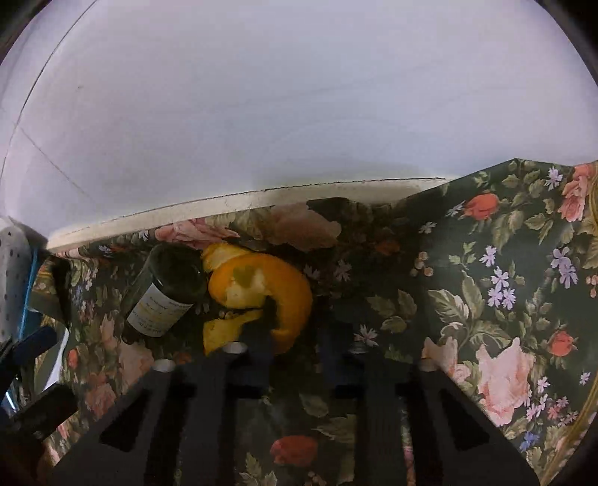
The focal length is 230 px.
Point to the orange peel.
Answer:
[258, 292]

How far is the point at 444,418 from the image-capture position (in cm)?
4.3

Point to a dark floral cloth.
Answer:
[486,299]
